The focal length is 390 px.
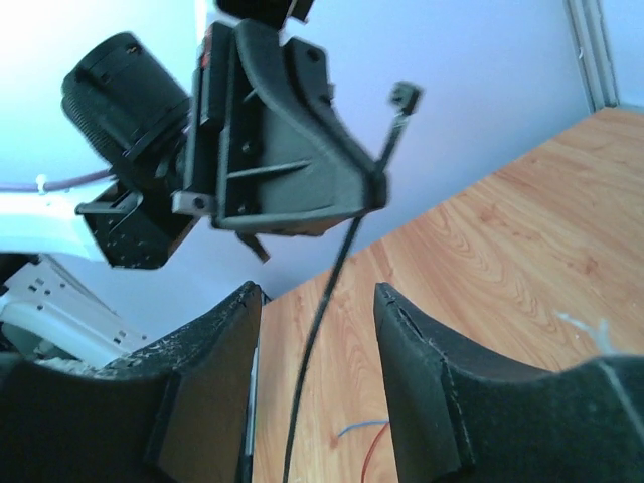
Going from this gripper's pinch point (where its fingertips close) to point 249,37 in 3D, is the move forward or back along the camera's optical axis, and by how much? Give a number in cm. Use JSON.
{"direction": "forward", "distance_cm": 3.2}

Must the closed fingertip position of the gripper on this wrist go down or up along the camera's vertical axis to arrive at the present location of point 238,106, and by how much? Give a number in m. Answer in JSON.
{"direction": "up", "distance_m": 0.083}

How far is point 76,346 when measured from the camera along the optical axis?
426 mm

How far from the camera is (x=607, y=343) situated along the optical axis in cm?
36.5

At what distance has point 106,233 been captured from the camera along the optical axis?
0.297 metres

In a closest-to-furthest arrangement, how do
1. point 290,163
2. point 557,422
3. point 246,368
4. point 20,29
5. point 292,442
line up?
point 557,422
point 246,368
point 290,163
point 292,442
point 20,29

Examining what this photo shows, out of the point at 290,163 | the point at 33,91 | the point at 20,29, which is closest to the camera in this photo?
the point at 290,163

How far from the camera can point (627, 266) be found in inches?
16.25

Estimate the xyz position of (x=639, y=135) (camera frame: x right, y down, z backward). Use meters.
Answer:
(0.460, -0.149, -0.556)

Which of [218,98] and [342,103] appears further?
[342,103]

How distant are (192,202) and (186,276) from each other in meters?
0.653

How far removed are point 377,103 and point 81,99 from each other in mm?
516

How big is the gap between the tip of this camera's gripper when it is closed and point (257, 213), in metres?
0.050

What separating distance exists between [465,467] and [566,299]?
16.99 inches

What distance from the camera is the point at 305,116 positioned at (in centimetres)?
16.3

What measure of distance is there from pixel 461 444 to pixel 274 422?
508mm

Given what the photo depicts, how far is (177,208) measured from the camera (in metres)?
0.182

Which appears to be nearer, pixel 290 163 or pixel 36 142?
pixel 290 163

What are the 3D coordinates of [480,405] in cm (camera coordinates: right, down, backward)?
(2.3, 2.4, -5.6)

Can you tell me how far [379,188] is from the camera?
132 mm

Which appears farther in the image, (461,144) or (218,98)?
(461,144)

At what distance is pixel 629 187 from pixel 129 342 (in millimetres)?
646

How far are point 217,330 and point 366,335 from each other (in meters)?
0.479

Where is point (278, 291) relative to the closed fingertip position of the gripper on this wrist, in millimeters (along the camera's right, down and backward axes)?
(-80, 91, -679)

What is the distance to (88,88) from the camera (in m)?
0.229

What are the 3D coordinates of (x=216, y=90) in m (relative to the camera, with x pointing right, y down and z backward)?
(-0.049, -0.071, -0.185)

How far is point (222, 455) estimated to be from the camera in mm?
86
